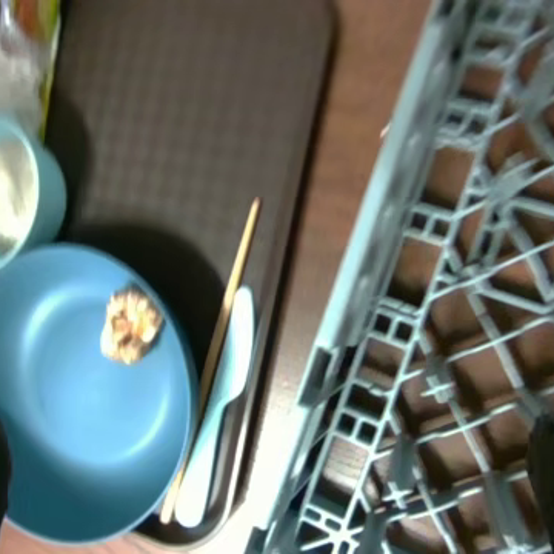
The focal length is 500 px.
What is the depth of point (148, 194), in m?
0.377
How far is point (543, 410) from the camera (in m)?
0.278
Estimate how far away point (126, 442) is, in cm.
37.2
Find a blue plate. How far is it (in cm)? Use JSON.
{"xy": [96, 414], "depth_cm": 38.2}
